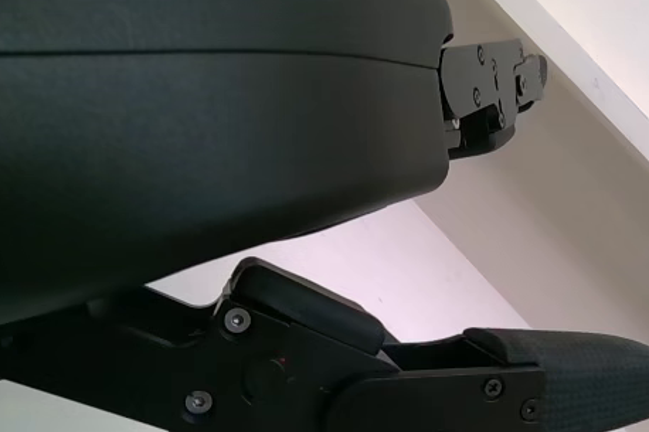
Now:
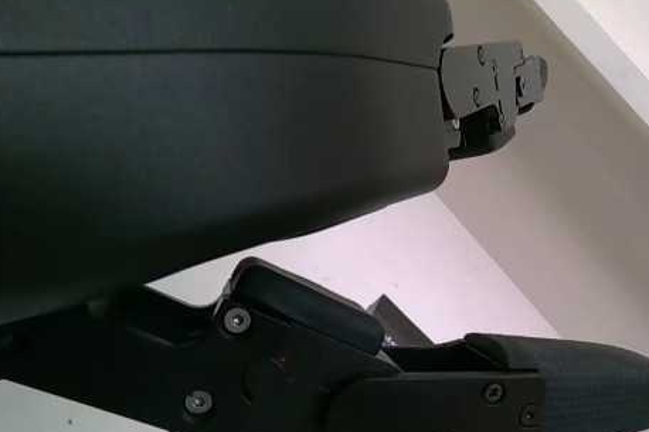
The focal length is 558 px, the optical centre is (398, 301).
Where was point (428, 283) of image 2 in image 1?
[415, 296]
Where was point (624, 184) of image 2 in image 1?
[602, 192]
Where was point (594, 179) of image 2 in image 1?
[574, 187]
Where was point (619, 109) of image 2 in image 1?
[596, 120]
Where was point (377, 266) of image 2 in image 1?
[364, 282]
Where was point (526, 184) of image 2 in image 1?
[508, 194]
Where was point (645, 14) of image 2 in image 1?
[618, 28]
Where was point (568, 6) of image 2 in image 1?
[543, 22]
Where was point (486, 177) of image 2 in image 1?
[469, 187]
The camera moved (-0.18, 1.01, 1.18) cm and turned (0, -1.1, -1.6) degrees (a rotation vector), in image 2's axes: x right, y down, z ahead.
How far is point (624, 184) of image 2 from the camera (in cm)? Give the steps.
Match in image 1: (602, 192)
Lens distortion: small
Without the rotation = (602, 192) rotated by (0, 1.1, 1.6) degrees = (617, 197)
Disparity in y = 197 − 184 = 13 px
Pixels from centre = 197 − 301 = -104 px
Depth = (focal length × move down − pixels from centre × move ahead) / disparity = (558 × 1.01 − (-104) × 1.18) / 13 = (563.58 − (-122.72)) / 13 = 686.3 / 13 = 52.8 cm
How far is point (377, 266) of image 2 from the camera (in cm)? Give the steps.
Match in image 1: (364, 282)
Lens distortion: small
Without the rotation = (364, 282) rotated by (0, 1.1, 1.6) degrees = (375, 281)
Disparity in y = 281 − 266 = 15 px
Pixels from centre = 281 − 301 = -20 px
Depth = (focal length × move down − pixels from centre × move ahead) / disparity = (558 × 1.01 − (-20) × 1.18) / 15 = (563.58 − (-23.6)) / 15 = 587.18 / 15 = 39.1 cm
